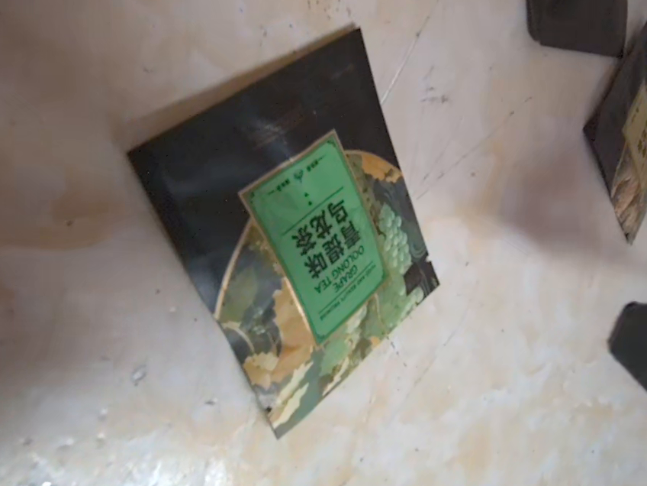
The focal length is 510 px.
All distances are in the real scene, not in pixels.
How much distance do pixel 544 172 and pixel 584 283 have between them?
0.07 meters

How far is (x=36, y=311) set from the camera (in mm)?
116

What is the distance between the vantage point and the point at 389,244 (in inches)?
6.93

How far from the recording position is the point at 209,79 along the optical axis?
0.13 m

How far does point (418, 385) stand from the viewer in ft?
0.65

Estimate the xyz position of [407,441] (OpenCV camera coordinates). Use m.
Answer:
(0.033, 0.072, 0.198)

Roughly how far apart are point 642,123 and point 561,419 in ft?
0.52

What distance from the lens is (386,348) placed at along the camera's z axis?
0.18 meters

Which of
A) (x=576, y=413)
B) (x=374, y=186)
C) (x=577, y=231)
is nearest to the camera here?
(x=374, y=186)

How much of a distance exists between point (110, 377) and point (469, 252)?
14.0 cm

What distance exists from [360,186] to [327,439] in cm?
8.0

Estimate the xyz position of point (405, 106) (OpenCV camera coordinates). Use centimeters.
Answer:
(2.8, -4.3, 17.6)

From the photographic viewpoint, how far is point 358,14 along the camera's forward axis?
159mm

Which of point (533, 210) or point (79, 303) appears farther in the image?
point (533, 210)

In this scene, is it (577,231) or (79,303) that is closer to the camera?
(79,303)

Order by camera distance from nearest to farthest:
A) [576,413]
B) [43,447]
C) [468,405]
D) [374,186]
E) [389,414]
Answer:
[43,447], [374,186], [389,414], [468,405], [576,413]

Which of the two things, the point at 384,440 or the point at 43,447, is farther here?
the point at 384,440

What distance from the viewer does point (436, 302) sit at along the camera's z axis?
198mm

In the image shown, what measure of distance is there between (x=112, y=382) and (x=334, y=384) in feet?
0.23

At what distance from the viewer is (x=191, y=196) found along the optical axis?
0.432ft

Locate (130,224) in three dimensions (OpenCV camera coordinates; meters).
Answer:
(-0.046, -0.004, 0.126)

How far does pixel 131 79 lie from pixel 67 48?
0.046 ft

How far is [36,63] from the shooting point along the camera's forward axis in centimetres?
11.0
